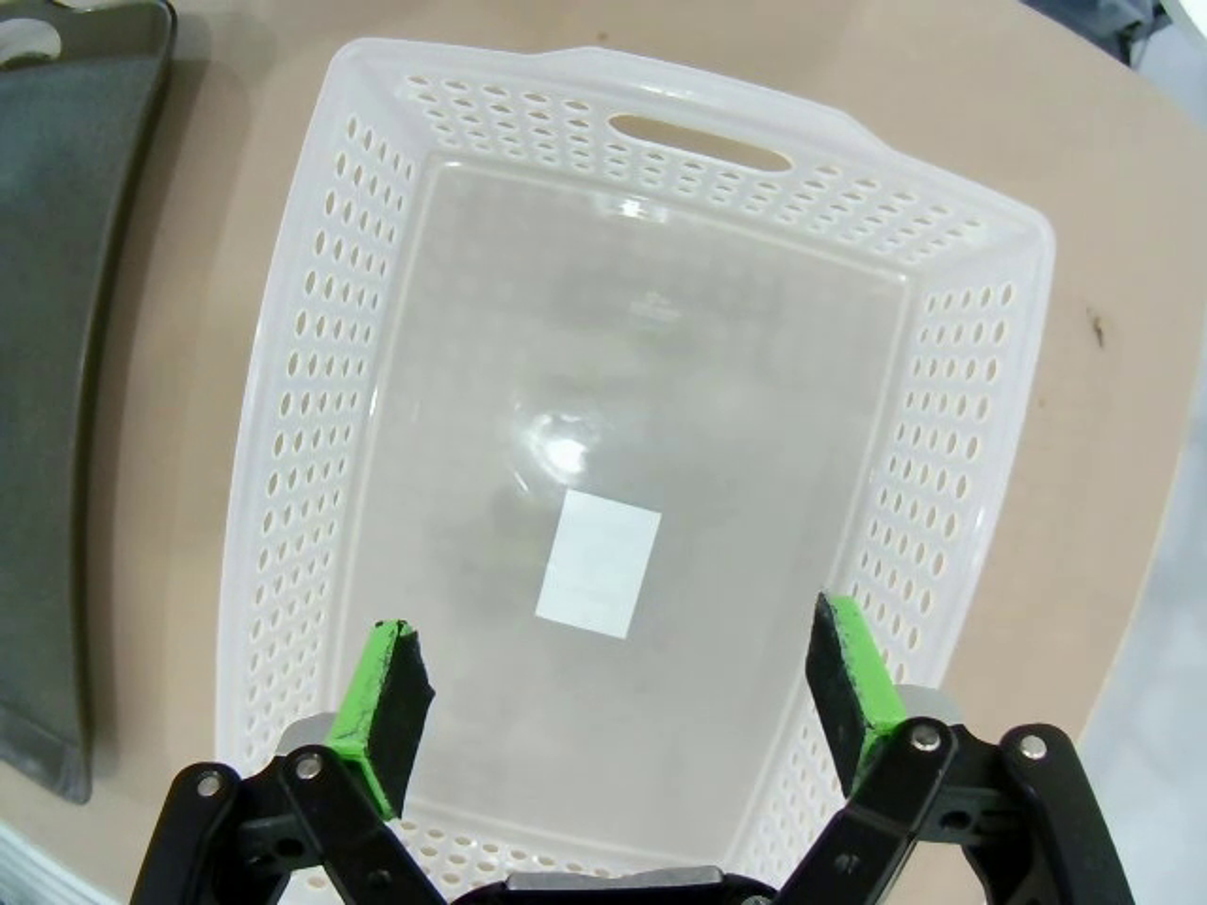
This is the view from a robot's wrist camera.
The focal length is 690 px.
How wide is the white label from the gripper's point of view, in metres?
0.036 m
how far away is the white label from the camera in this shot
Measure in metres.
0.254 m
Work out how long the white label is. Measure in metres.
0.051 m
